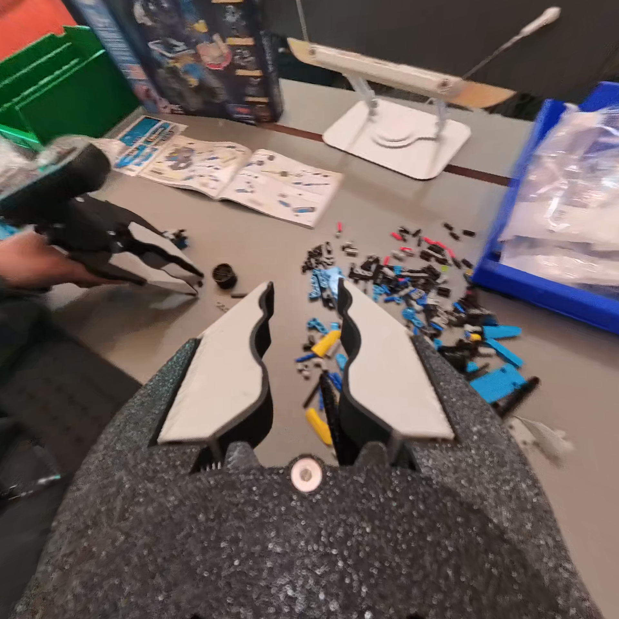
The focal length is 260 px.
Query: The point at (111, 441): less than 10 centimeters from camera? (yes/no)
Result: Yes
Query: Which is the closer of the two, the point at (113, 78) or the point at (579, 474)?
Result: The point at (579, 474) is in front.
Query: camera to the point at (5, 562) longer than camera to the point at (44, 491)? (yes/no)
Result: No
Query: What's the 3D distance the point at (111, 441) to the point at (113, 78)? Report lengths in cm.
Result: About 78.9 centimeters.
